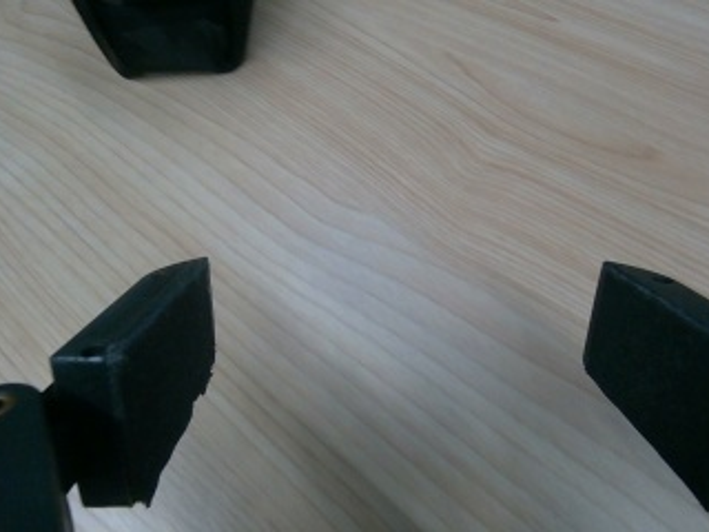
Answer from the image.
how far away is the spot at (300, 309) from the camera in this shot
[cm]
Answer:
Approximately 14.9 centimetres
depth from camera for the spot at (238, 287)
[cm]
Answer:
Approximately 15.4 centimetres
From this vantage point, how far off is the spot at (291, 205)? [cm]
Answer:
Approximately 17.2 centimetres
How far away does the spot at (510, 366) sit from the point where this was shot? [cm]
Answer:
Approximately 13.8 centimetres
